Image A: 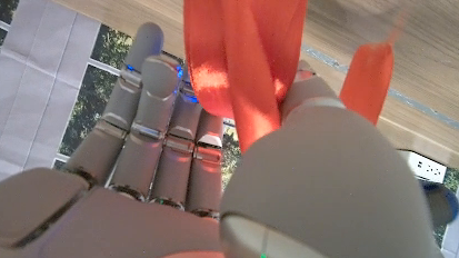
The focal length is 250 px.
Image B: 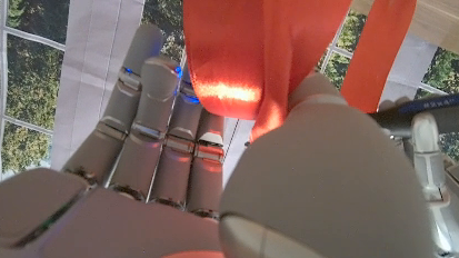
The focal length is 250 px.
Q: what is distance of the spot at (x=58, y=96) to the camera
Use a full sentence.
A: The spot at (x=58, y=96) appears at a camera distance of 0.569 metres.
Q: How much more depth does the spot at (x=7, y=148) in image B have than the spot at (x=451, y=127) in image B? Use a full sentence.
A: The difference in camera distance, the spot at (x=7, y=148) in image B minus the spot at (x=451, y=127) in image B, is 0.344 metres.
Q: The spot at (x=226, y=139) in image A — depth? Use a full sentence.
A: Relative to the camera, the spot at (x=226, y=139) in image A sits at a depth of 0.602 metres.
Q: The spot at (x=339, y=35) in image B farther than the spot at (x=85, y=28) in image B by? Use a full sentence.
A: The camera's distance to the spot at (x=339, y=35) in image B is greater than its distance to the spot at (x=85, y=28) in image B by 0.092 metres.
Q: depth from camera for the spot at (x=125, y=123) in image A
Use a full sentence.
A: The spot at (x=125, y=123) in image A sits 0.106 metres from the camera.
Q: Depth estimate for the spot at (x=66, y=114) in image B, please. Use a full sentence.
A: The spot at (x=66, y=114) in image B sits 0.582 metres from the camera.
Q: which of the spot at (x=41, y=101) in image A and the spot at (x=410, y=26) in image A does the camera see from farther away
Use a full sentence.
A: Comparing the spot at (x=41, y=101) in image A with the spot at (x=410, y=26) in image A, the object at greater depth is the spot at (x=41, y=101) in image A.
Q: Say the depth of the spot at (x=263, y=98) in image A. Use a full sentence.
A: The range from the camera to the spot at (x=263, y=98) in image A is 0.089 metres.
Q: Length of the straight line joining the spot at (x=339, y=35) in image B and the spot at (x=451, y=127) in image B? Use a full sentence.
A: Taking depth into account, the spot at (x=339, y=35) in image B and the spot at (x=451, y=127) in image B are 0.451 metres apart.
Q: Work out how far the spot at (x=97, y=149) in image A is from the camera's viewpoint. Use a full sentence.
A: From where the picture was taken, the spot at (x=97, y=149) in image A is about 0.094 metres away.
